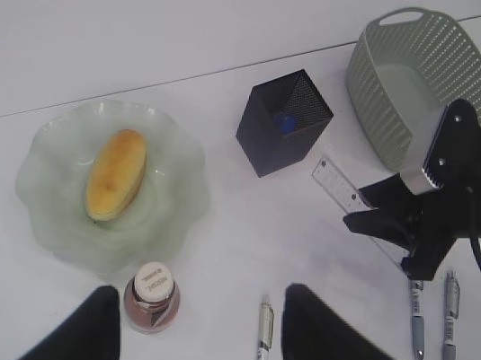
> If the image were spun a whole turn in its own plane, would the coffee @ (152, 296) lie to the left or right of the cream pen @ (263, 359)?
Left
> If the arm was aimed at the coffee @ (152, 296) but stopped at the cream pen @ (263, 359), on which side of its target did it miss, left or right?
Right
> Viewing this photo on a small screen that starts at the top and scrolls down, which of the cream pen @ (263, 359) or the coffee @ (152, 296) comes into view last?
The cream pen
